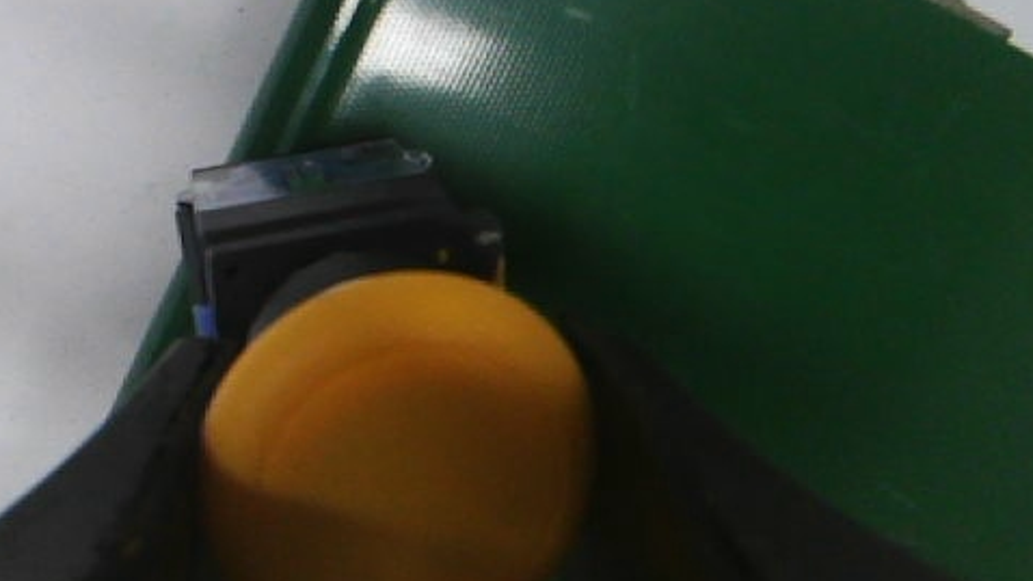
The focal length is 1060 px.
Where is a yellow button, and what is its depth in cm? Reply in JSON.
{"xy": [396, 471], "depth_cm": 9.9}
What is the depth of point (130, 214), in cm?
23.7
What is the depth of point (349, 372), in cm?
9.8
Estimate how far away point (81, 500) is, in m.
0.080
